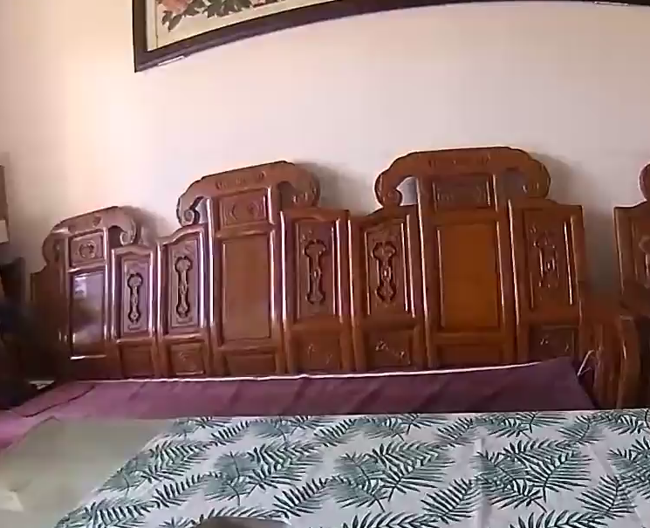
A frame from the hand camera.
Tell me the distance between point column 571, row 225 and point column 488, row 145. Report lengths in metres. 0.35 meters
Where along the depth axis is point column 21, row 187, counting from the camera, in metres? 2.13 meters
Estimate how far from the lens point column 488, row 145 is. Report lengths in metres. 1.57 meters
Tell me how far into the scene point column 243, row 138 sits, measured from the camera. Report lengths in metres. 1.80 meters
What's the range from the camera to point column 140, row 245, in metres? 1.91 meters
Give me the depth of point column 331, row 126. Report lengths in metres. 1.71 meters
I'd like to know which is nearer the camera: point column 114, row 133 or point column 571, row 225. Point column 571, row 225
